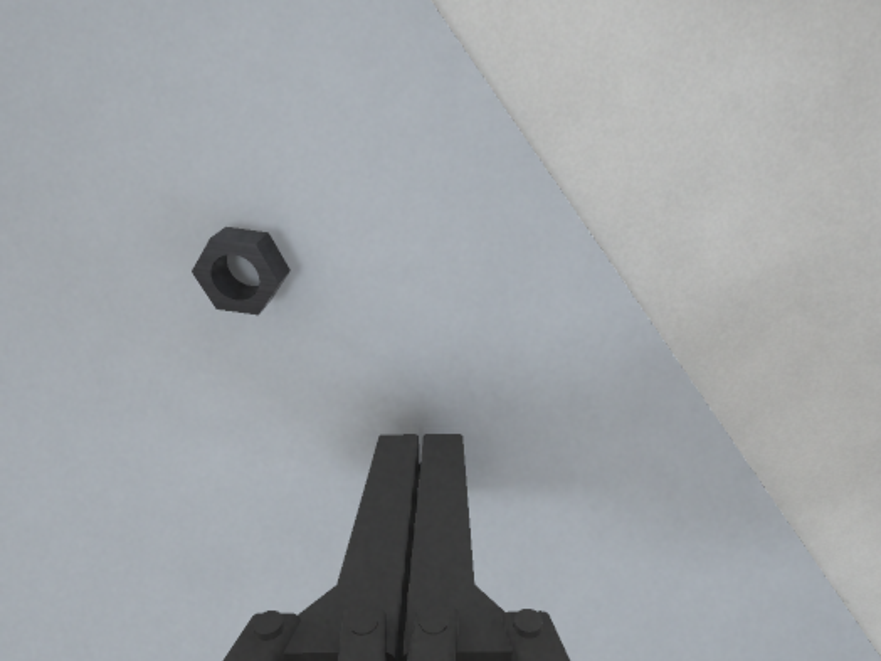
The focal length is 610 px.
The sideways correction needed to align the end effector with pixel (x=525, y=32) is 2 centimeters to the right.
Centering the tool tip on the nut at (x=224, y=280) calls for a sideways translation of 4 centimeters to the left.
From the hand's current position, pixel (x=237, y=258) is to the left.
